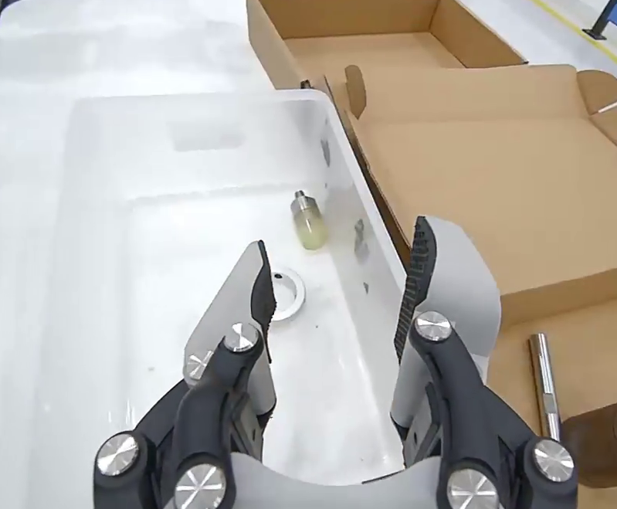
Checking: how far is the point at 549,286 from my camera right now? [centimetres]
27.0 centimetres

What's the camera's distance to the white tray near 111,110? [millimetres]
285 millimetres

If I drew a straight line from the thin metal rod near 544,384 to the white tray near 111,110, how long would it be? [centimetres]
39.3 centimetres

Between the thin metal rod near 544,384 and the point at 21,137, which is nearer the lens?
the thin metal rod near 544,384

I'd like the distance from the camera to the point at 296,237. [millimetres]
346 millimetres

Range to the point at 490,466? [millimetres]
60 millimetres

